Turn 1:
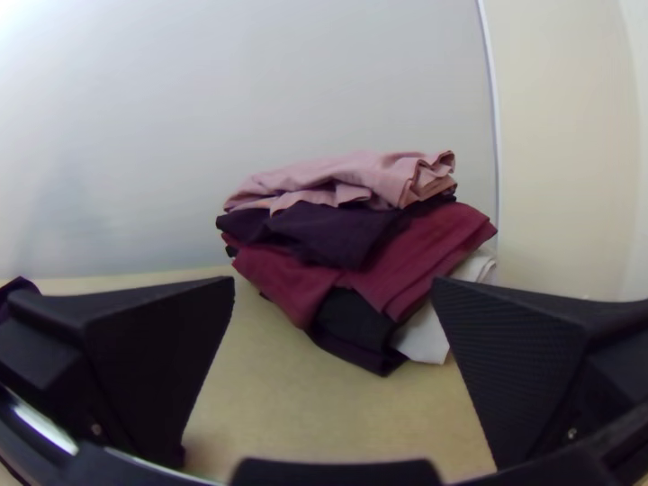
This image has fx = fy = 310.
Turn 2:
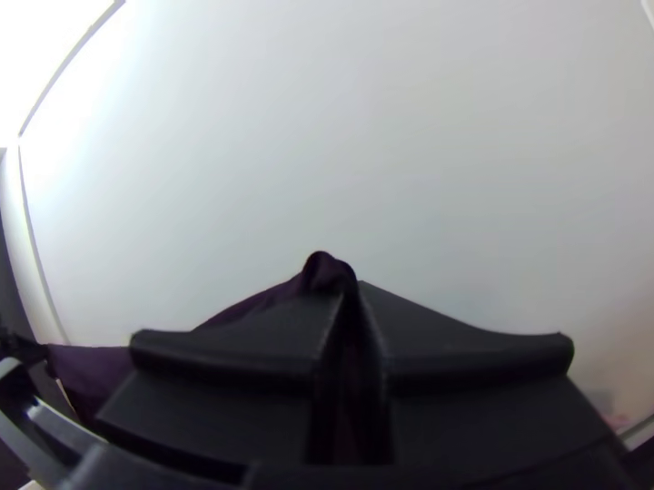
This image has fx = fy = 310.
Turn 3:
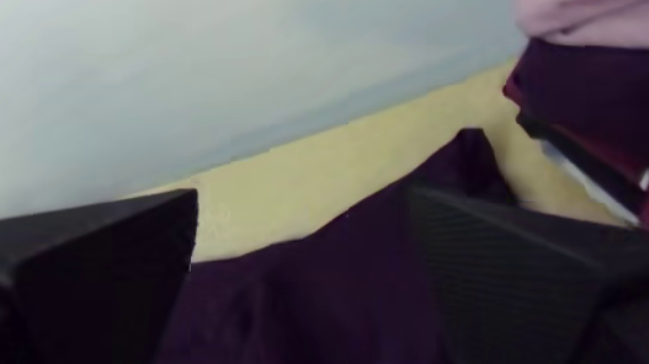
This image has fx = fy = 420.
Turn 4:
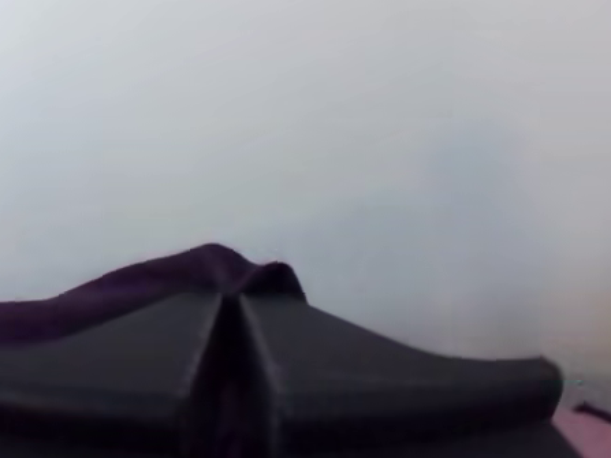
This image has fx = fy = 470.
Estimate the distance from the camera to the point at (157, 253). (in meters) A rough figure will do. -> 0.47m.
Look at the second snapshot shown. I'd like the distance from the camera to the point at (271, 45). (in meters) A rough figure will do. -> 0.36m.
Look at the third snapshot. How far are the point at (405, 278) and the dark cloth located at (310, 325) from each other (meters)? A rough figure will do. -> 0.06m.
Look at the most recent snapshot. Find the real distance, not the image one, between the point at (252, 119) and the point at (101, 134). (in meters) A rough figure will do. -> 0.15m.
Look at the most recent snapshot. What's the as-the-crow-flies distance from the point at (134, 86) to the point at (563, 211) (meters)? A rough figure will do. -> 0.40m.
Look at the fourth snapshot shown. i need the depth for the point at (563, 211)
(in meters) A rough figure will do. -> 0.38m.
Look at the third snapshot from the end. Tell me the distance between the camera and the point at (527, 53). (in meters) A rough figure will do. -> 0.25m.
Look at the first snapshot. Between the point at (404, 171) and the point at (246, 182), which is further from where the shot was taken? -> The point at (246, 182).
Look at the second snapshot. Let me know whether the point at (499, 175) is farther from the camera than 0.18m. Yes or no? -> Yes.
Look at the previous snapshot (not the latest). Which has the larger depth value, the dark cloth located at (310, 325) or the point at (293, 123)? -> The point at (293, 123).
